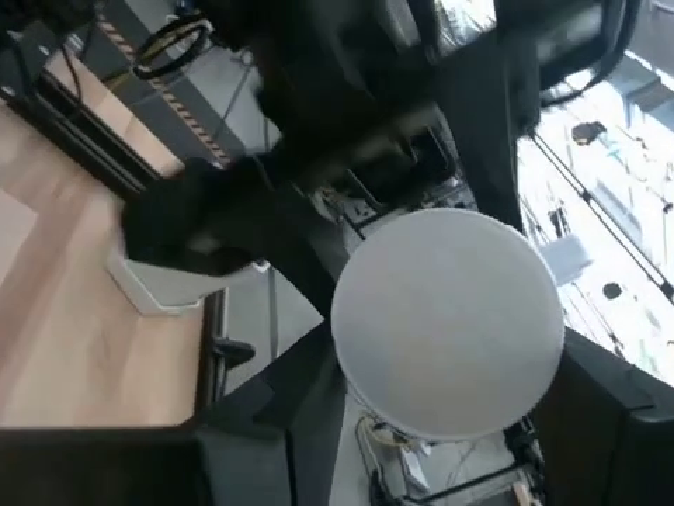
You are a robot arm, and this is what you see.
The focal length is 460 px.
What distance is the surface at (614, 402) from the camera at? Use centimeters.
approximately 6.1 centimeters

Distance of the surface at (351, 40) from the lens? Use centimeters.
approximately 14.3 centimeters

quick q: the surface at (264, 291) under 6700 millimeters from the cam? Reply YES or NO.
YES

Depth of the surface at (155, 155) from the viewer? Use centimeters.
approximately 70.6 centimeters

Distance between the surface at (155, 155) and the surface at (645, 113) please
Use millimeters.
approximately 3596 millimeters

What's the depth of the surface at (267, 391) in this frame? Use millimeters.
approximately 71 millimeters

